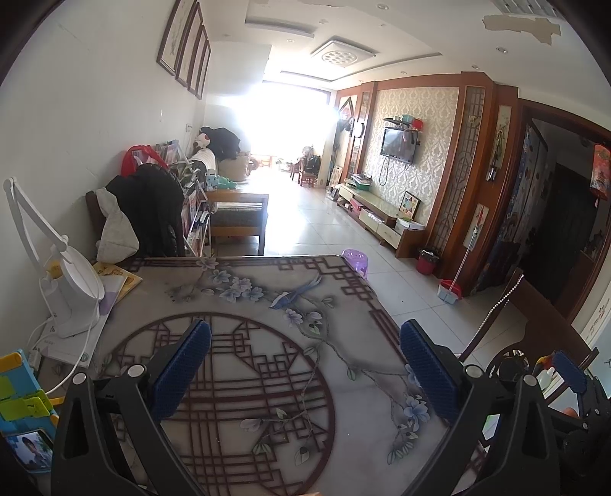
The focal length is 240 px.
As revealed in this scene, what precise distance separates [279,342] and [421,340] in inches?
15.69

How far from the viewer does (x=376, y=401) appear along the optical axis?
0.352m

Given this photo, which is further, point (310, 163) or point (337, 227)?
point (310, 163)

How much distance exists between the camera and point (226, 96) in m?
2.691

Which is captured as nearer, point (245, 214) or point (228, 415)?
point (228, 415)

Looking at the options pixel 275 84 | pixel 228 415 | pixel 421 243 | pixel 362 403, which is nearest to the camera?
pixel 228 415

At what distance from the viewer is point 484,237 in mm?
1775

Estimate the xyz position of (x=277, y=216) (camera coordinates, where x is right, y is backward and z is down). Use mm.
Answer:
(-377, -3084, -541)

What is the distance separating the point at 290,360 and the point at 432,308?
1858mm

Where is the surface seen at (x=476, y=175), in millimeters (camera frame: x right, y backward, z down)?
(1663, -1751, -797)

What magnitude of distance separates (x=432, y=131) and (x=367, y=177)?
5.083ft

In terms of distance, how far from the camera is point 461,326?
5.428 feet

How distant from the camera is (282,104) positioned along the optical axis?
425.4 centimetres

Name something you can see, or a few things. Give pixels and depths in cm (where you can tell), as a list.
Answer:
- tablecloth (267, 343): 44.2 cm
- colourful toy (19, 397)
- white desk lamp (64, 282)

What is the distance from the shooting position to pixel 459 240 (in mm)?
2056

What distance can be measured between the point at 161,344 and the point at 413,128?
10.746ft

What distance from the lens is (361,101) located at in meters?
3.533

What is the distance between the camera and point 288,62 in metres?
2.893
